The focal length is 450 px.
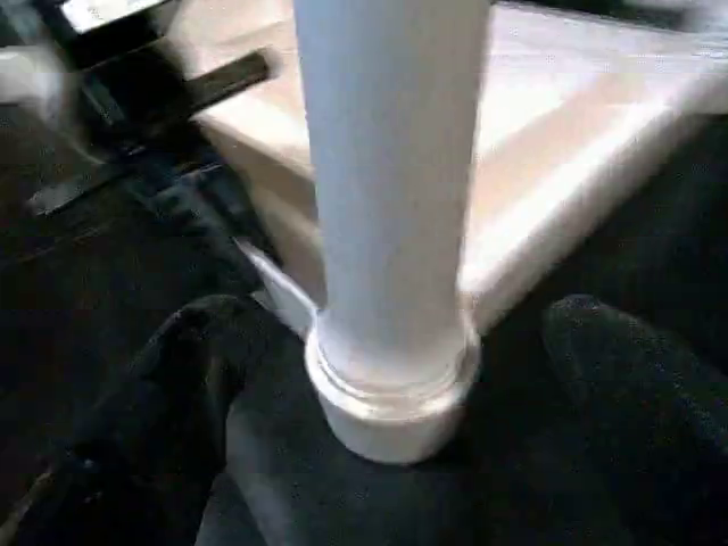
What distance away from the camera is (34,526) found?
0.170ft

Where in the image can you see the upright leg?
(391, 171)
